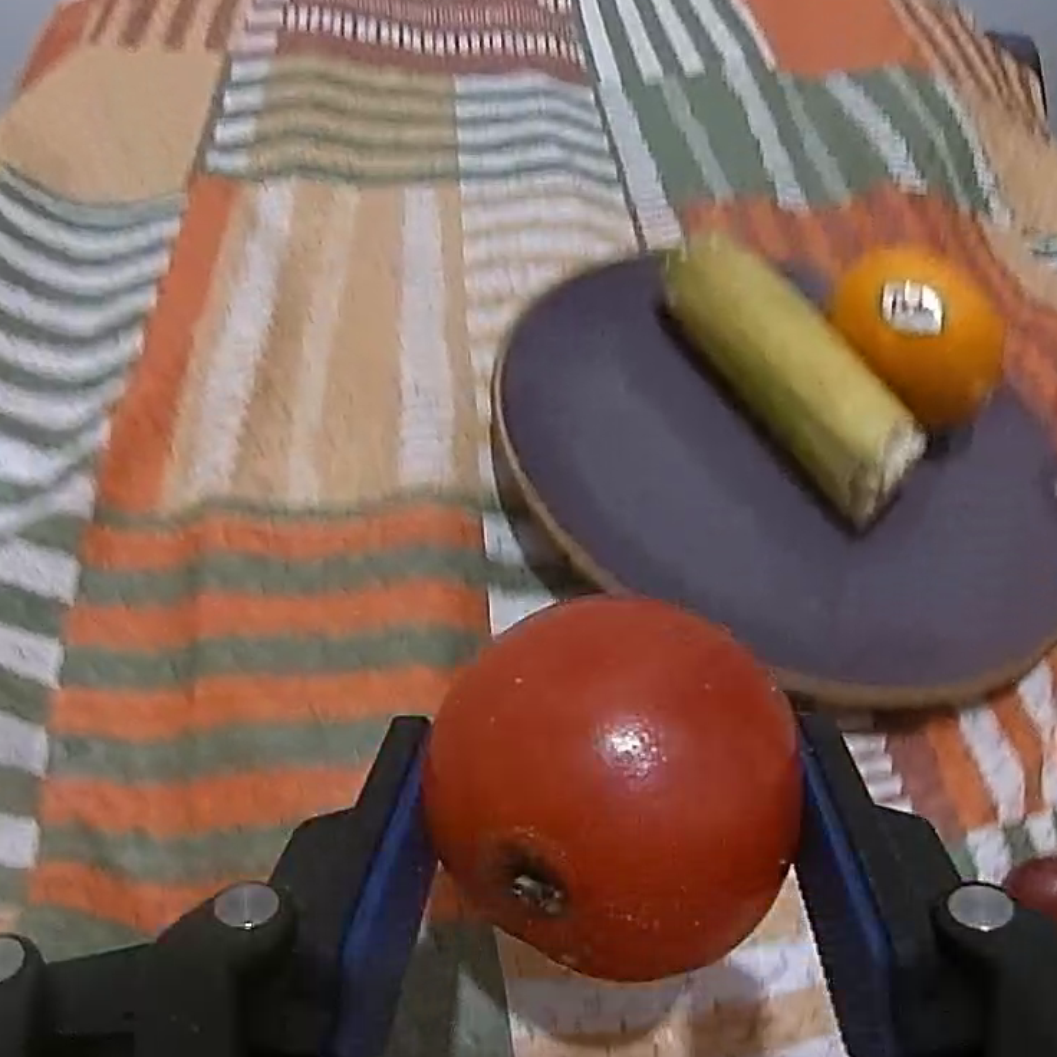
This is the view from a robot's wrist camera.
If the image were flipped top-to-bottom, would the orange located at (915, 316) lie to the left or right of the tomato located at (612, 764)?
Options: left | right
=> right
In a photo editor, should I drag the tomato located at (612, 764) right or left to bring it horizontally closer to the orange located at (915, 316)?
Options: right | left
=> right
